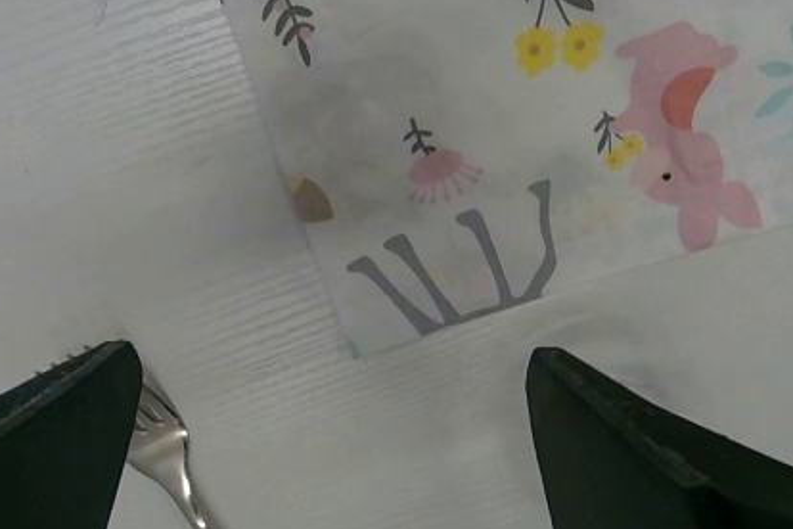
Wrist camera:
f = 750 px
how far is the hand from the silver fork at (161, 436) at the finger tips
Answer: 14.1 centimeters.
how far is the hand from the cloth at (562, 45) at the finger tips
Answer: 14.1 centimeters.
